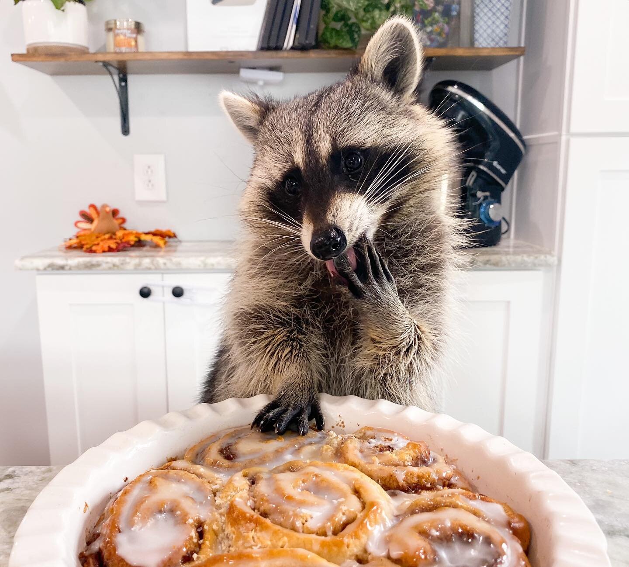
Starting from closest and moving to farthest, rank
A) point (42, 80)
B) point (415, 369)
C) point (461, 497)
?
point (461, 497) → point (415, 369) → point (42, 80)

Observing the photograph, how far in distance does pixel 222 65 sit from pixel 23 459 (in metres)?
2.20

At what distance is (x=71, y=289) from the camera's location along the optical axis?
6.70 ft

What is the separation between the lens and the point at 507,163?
2.13 metres

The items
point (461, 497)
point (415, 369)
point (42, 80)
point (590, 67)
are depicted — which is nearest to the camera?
point (461, 497)

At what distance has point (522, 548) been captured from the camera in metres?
0.59

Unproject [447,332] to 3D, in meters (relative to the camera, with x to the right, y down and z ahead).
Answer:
(0.30, 0.11, 1.20)

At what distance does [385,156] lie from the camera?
3.71ft

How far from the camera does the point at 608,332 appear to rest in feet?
6.81

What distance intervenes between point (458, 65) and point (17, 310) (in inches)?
93.9

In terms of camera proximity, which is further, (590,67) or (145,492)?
(590,67)

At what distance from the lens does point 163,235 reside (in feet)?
8.08

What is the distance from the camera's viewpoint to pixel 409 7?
6.97 feet

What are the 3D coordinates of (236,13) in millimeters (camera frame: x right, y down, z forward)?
(-322, -1109, 2184)

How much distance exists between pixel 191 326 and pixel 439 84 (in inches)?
53.0

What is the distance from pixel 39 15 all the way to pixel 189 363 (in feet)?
4.90

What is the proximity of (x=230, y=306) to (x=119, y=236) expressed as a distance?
1.22 meters

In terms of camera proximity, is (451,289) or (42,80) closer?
(451,289)

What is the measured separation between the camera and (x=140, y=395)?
216 centimetres

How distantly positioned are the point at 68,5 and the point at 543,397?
8.04 ft

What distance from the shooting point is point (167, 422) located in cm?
84

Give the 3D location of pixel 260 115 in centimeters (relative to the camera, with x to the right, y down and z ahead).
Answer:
(-14, -42, 133)
